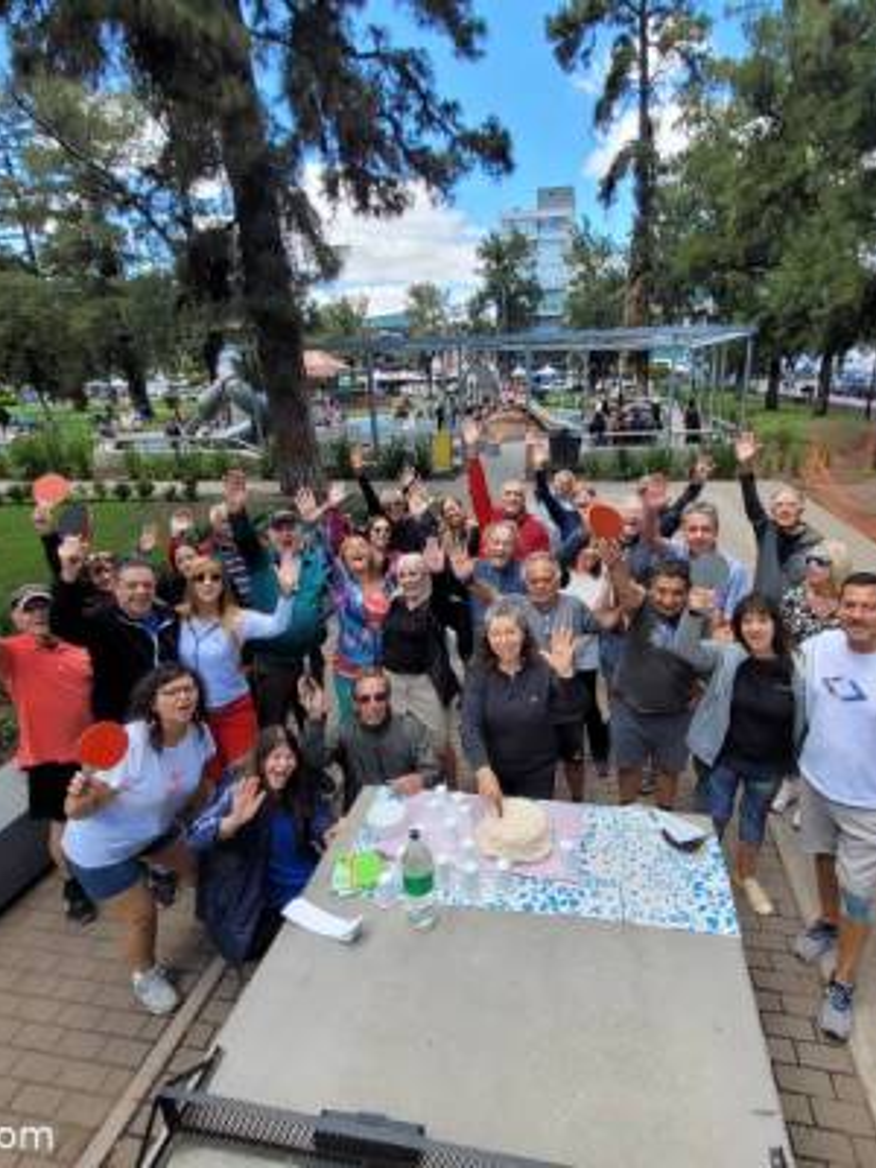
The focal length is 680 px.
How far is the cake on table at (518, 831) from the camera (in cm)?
284.6
